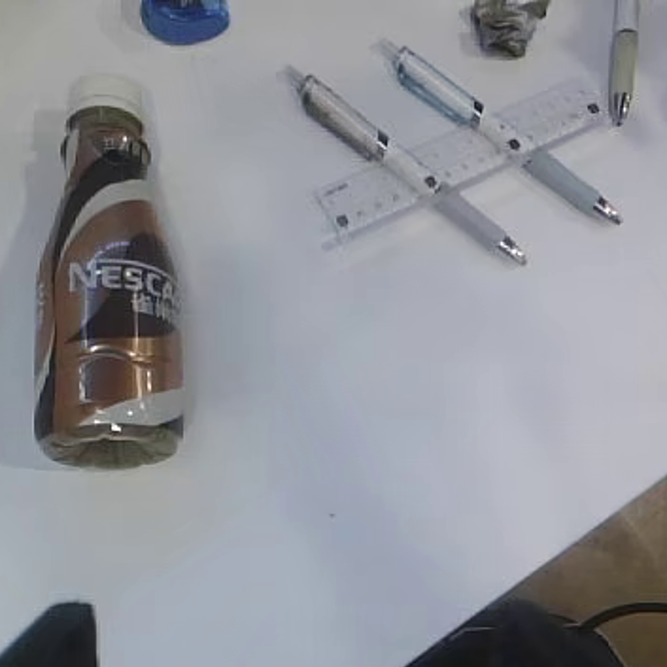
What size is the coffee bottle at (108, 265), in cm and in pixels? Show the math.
Real size ≈ 16.6 cm
Edges: (108, 76), (108, 467)
Size in pixels = 467 − 76 = 391 px
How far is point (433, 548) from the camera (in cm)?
40.7
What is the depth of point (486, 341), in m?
0.438
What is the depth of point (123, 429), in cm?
34.3
